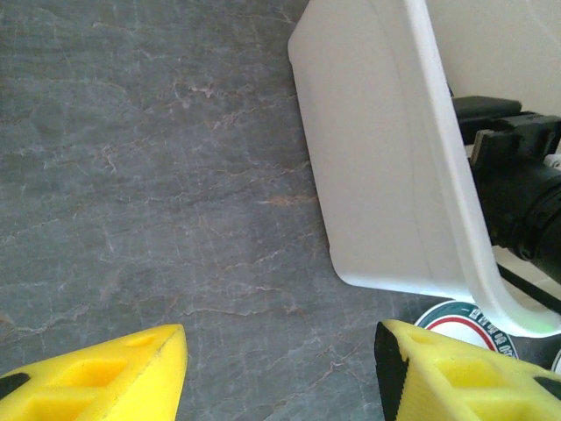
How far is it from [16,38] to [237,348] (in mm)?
309

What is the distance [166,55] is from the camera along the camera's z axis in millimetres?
317

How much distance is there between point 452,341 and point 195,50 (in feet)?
1.10

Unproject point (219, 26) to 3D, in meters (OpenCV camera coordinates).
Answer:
(-0.057, -0.185, 0.344)

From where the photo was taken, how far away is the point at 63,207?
0.26 meters

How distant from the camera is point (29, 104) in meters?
0.27

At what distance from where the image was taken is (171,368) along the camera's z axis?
8.4cm

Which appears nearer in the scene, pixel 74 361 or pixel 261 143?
pixel 74 361

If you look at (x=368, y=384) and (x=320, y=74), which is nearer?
(x=320, y=74)

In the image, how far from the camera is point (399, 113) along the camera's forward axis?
220 millimetres

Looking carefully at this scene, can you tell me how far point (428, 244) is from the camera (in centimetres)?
21.6

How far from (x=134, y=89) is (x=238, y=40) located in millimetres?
120

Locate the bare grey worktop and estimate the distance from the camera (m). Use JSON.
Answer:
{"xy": [150, 175], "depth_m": 0.292}

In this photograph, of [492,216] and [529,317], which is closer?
[529,317]

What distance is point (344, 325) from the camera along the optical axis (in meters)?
0.34

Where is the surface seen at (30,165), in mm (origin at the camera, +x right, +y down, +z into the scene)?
(-187, -35, 260)

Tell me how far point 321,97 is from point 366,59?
7.3 centimetres

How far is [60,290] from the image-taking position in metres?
0.25
